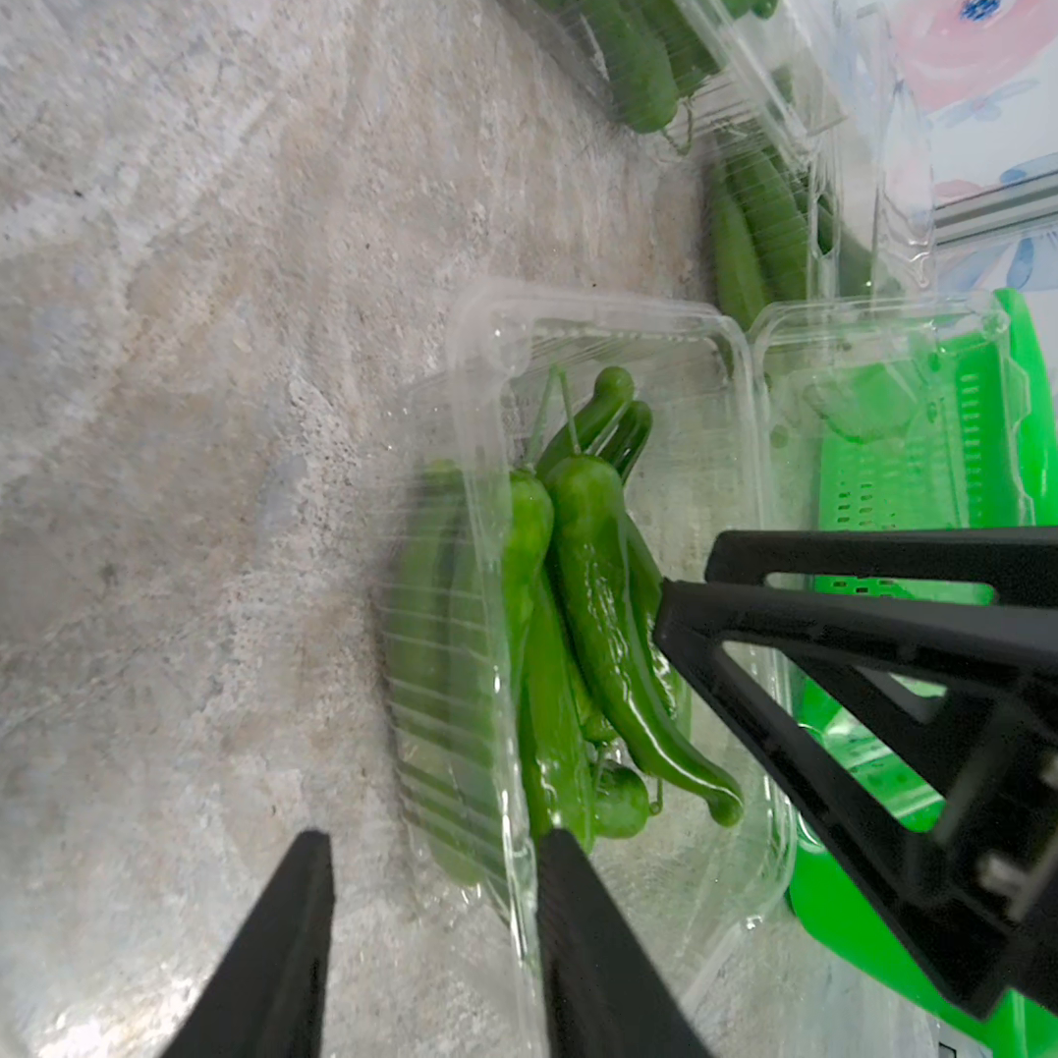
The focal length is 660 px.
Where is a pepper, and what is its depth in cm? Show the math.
Position in the image: (584, 486)
Endpoints: (558, 464), (684, 790)
Apparent size = √((684 − 558)² + (790 − 464)²) = 350 px
Actual size ≈ 8.9 cm
Distance = focal length × actual size ÷ apparent size = 660 × 8.9 ÷ 350 = 16.8 cm
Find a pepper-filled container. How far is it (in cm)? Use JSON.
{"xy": [696, 875], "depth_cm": 27.8}
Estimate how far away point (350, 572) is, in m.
0.167
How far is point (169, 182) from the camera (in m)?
0.141
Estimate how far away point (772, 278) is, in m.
0.300
